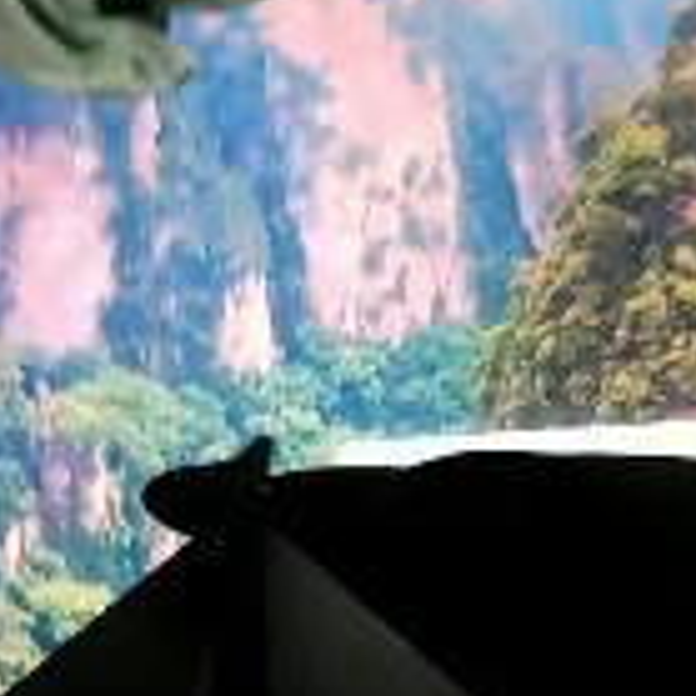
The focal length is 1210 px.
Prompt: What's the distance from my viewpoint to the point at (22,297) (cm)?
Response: 61.4

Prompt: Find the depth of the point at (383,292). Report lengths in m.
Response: 0.632

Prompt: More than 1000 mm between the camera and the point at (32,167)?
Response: no

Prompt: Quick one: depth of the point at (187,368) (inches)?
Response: 24.3

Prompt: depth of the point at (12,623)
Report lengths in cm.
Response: 59.1

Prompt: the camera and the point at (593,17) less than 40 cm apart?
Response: no

